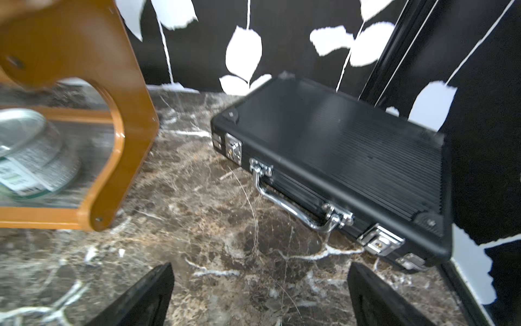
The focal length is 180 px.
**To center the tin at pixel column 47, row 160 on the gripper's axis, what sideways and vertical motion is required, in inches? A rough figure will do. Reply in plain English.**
You'd go 9 inches left and 0 inches up.

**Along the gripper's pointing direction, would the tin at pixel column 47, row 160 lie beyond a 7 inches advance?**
no

